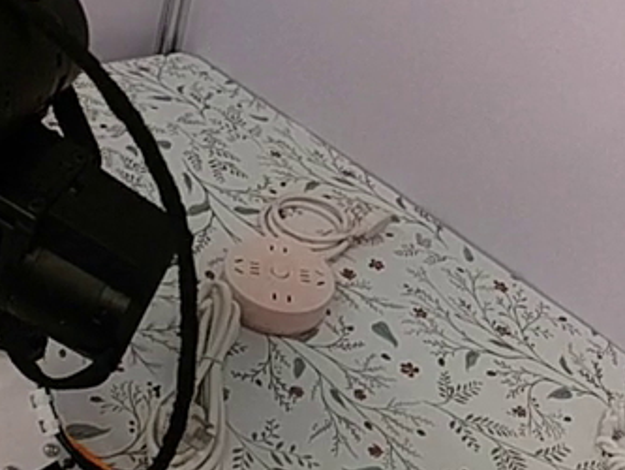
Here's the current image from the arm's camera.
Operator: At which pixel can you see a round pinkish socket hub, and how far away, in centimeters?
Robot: <282, 279>, 55.6 cm
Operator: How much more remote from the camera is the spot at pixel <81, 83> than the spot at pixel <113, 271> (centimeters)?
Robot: 57.3 cm.
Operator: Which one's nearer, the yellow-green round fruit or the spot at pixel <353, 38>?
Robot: I don't see any yellow-green round fruit in this image.
